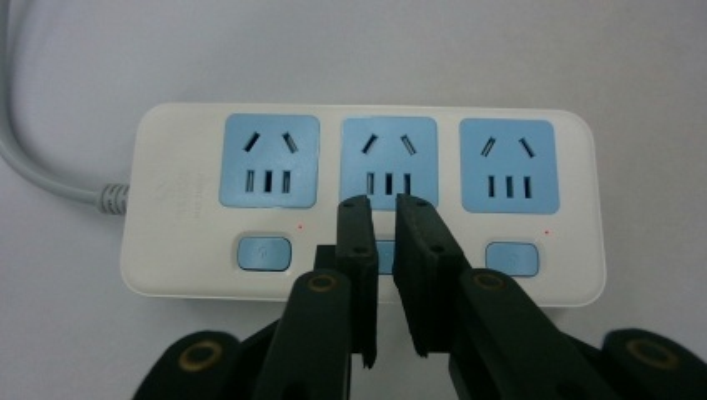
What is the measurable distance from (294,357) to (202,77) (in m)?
0.154

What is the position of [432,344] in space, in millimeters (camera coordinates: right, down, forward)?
(16, 29, 72)

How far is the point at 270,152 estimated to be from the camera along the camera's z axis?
131mm

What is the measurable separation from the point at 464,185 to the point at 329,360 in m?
0.093

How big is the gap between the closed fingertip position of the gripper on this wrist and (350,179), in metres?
0.024

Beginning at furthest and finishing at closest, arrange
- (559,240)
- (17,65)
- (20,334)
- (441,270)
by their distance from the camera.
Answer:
(17,65) → (20,334) → (559,240) → (441,270)

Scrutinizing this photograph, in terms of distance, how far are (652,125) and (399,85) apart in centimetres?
11.7

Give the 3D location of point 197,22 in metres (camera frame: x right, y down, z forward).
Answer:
(-0.076, -0.086, 0.174)

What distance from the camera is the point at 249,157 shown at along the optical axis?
131 mm

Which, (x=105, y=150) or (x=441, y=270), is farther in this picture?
(x=105, y=150)

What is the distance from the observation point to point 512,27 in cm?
17.3

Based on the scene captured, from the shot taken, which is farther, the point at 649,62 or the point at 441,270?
the point at 649,62

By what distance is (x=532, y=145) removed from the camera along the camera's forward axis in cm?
13.2

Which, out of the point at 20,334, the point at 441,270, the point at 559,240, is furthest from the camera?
the point at 20,334

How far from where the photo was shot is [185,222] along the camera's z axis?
0.418 ft

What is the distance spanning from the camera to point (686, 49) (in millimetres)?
171

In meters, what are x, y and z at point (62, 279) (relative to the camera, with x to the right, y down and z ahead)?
(-0.123, 0.033, 0.152)

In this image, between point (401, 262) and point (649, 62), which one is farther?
point (649, 62)

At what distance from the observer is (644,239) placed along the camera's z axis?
0.509 feet

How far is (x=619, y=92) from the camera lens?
0.549ft

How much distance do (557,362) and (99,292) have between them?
0.557 ft

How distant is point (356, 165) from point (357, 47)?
73 mm

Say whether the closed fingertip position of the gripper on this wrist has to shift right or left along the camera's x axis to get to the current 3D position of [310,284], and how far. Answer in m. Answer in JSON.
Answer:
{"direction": "left", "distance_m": 0.018}

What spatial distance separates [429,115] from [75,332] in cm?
16.7

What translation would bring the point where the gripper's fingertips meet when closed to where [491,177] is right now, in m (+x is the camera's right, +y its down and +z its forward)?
(0.040, -0.016, 0.016)

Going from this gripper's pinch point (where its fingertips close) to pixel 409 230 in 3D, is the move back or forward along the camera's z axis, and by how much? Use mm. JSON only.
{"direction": "back", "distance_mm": 30}

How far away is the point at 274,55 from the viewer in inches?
6.72
